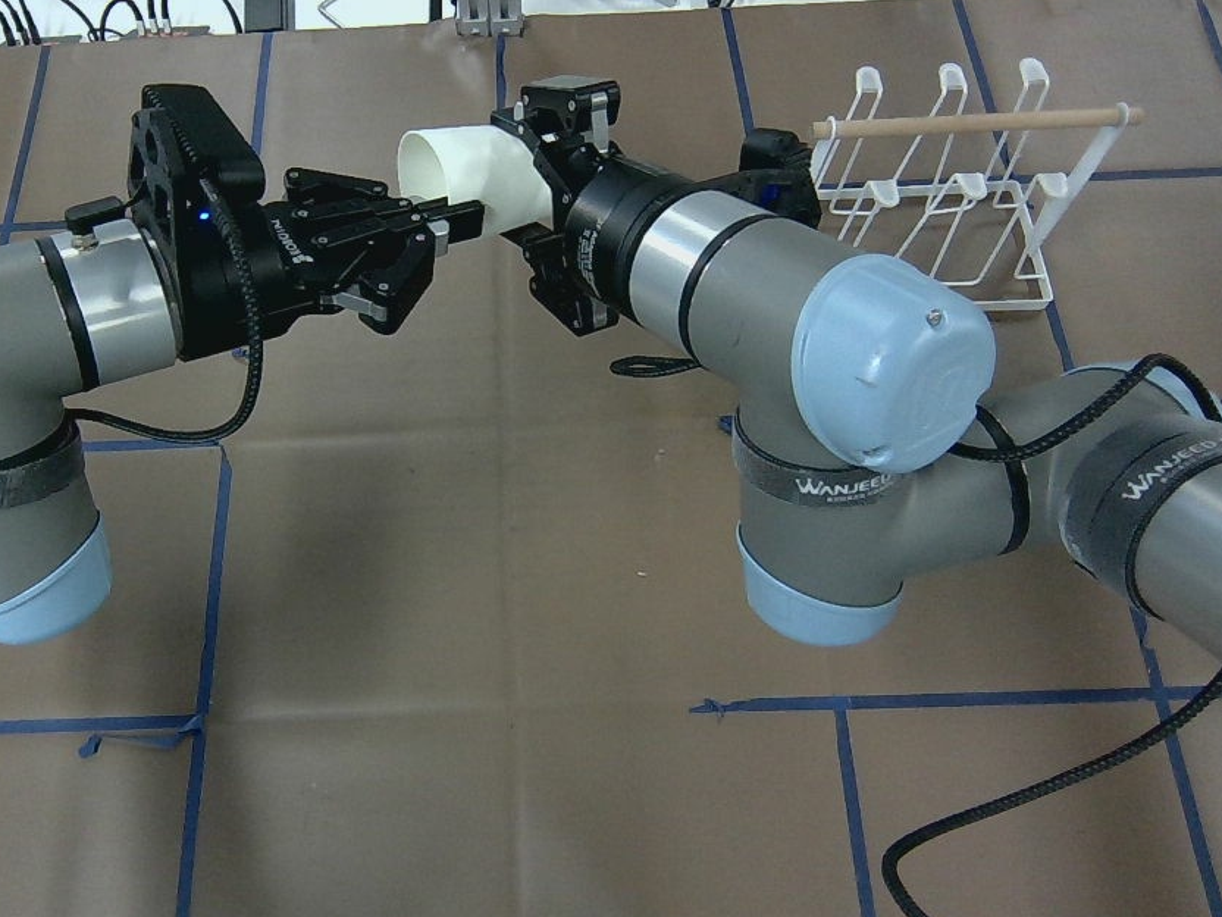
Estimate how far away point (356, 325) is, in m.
0.94
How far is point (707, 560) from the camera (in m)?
0.83
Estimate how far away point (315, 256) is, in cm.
52.7
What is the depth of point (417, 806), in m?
0.77
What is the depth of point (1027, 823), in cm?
73.9
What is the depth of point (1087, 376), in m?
0.48
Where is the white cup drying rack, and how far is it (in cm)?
(1022, 232), 92.6 cm
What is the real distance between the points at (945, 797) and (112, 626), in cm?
64.6
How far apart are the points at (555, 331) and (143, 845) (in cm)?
53.5
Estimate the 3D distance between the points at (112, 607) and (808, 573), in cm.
58.8
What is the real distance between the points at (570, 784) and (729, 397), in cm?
35.1
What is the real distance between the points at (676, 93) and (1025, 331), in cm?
40.1
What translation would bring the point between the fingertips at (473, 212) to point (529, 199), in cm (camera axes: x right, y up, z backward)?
3.2, 0.8, -0.3
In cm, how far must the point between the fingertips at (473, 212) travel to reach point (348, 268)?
9.8
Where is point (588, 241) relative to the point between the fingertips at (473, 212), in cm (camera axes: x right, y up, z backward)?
5.8, -3.2, 7.8
